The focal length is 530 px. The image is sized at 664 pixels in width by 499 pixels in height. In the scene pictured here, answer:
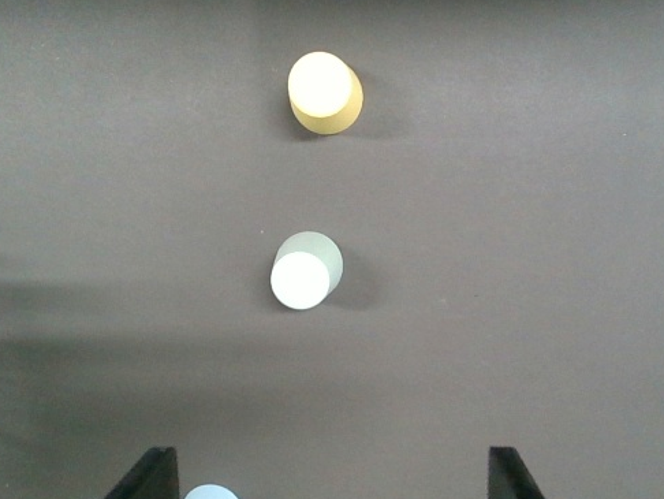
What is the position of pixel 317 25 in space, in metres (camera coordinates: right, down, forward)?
(-0.014, -0.229, 0.556)

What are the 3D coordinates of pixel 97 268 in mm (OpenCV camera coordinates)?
(-264, 22, 607)

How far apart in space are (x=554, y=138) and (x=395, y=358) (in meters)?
0.295

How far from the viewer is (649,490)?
602mm

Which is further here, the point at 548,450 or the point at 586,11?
the point at 548,450

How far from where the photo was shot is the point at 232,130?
57.6 centimetres

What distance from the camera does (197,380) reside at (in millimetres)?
619

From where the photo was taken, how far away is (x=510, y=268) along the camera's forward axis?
57.7cm

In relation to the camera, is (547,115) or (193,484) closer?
(547,115)

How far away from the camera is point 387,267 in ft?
1.921

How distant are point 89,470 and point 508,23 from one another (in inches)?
27.59

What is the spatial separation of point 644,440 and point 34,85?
2.604 feet

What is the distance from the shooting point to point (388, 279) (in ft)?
1.926

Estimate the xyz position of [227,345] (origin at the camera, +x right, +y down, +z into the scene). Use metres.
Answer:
(-0.120, 0.111, 0.610)

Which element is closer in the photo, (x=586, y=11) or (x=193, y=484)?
(x=586, y=11)

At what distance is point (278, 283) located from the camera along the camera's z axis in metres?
0.510

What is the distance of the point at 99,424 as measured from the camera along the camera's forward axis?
634mm

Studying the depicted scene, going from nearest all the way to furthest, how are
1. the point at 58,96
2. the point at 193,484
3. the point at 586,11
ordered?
the point at 586,11 < the point at 58,96 < the point at 193,484

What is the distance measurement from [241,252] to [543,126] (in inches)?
13.84

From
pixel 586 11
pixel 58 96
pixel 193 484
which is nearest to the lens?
pixel 586 11

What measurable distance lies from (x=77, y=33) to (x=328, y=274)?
0.365 meters

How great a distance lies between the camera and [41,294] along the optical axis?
616mm

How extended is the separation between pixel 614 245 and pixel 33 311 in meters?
0.660
